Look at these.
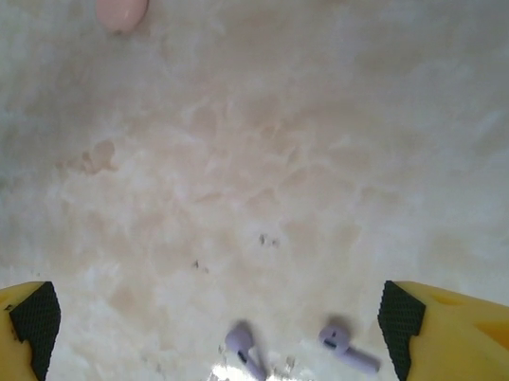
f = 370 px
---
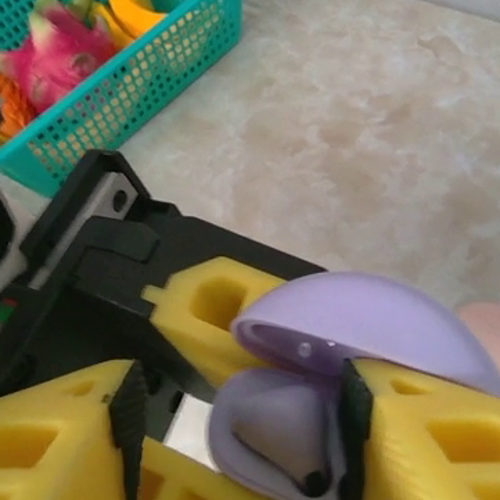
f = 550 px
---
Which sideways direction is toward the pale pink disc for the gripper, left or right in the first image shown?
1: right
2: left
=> 2
